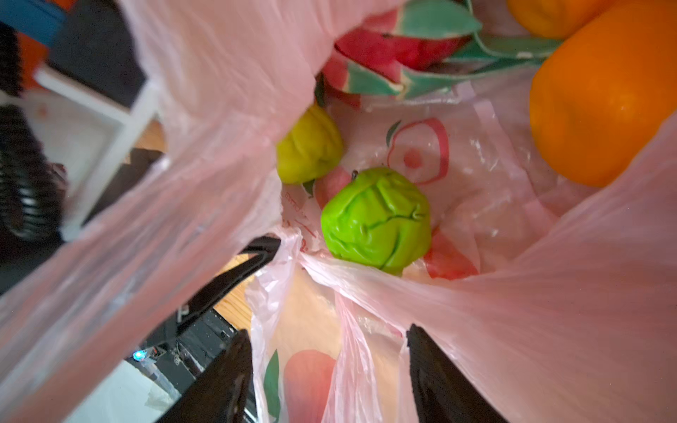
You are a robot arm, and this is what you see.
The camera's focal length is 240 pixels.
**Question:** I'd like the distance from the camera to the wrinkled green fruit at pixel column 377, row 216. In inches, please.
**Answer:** 5.2 in

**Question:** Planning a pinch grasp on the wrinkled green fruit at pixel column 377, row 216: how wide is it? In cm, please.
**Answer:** 6.0 cm

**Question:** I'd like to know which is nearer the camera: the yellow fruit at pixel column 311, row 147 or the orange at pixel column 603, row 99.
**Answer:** the orange

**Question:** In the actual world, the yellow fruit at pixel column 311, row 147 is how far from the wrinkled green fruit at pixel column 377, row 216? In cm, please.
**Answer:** 6.7 cm

